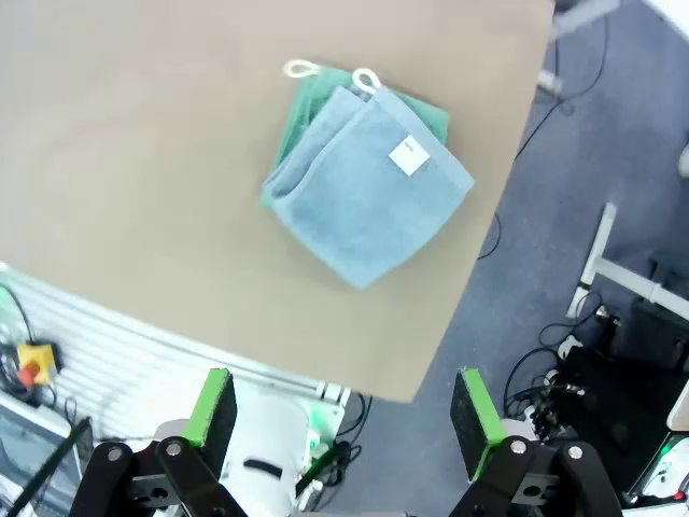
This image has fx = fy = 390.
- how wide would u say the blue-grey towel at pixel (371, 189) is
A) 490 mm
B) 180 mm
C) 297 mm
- B)
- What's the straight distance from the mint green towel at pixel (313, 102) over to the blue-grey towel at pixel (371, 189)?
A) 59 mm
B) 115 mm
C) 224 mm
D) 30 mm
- B)
